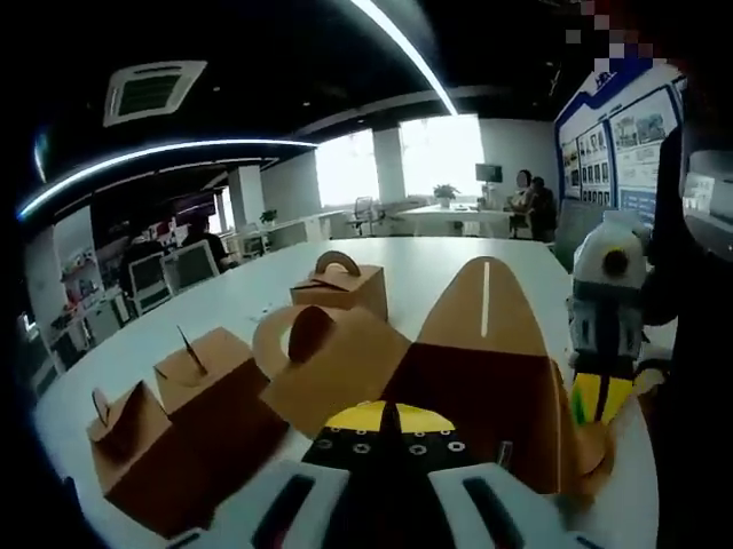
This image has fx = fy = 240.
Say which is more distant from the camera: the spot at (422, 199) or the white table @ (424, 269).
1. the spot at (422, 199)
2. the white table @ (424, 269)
1
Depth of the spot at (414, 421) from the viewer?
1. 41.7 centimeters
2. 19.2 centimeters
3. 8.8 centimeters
3
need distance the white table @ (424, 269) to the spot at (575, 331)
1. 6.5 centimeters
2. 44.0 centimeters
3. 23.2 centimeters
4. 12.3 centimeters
2
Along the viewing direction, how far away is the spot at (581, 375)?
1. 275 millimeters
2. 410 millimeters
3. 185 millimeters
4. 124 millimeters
4
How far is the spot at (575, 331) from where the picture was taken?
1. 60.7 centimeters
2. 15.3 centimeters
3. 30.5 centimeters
2
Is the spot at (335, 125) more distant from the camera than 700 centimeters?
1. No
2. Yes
1
